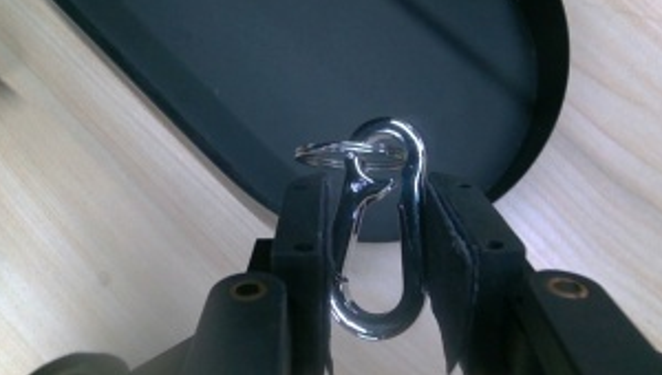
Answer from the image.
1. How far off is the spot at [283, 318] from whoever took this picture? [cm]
6.6 centimetres.
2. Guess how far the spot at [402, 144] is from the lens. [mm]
110 millimetres.
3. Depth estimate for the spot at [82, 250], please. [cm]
21.4 centimetres.
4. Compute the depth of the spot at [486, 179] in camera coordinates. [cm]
21.1 centimetres.
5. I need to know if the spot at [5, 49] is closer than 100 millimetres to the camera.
No.
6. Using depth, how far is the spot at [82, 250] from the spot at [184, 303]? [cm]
5.2 centimetres.
